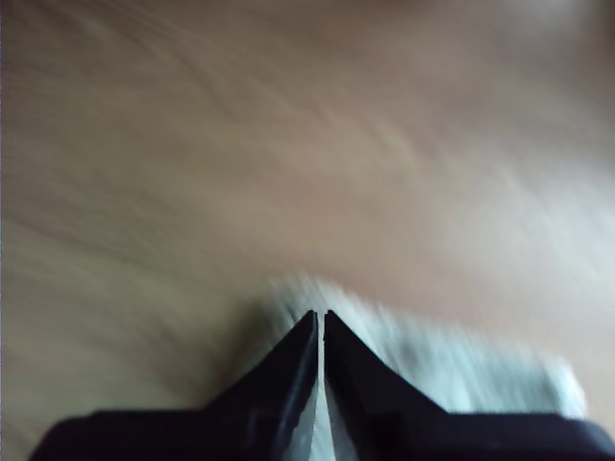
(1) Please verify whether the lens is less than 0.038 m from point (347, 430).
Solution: no
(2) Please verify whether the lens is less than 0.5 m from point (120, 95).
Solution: yes
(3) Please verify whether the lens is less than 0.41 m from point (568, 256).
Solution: yes
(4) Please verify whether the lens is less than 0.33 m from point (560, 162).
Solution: yes
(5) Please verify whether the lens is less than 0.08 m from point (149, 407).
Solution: no
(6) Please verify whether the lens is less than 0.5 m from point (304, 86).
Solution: yes
